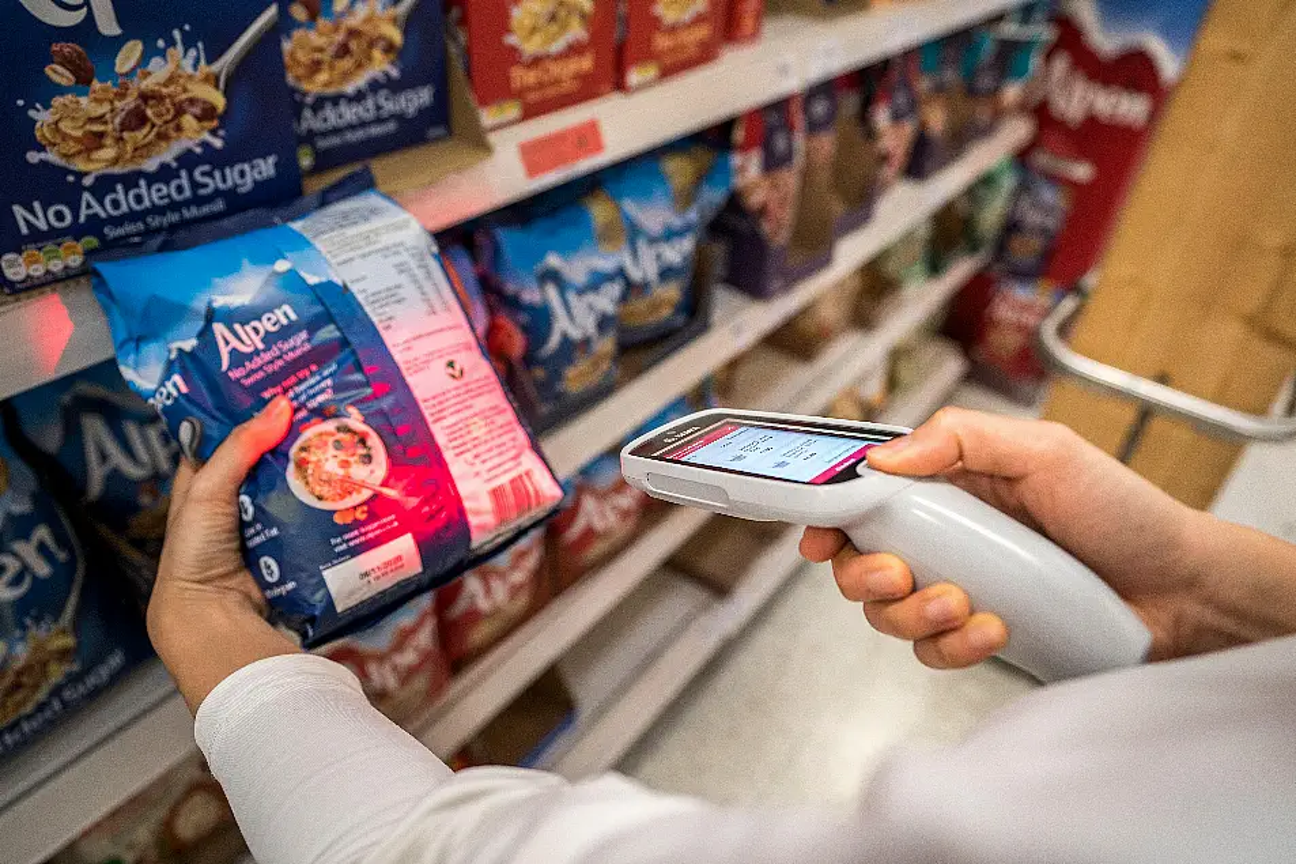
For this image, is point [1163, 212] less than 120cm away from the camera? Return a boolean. True
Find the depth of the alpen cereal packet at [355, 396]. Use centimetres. About 39.6cm
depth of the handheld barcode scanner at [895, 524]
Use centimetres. About 37.3cm
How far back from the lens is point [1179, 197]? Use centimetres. About 56.6cm
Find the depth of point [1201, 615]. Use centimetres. About 42.2cm
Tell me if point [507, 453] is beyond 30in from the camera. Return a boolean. False
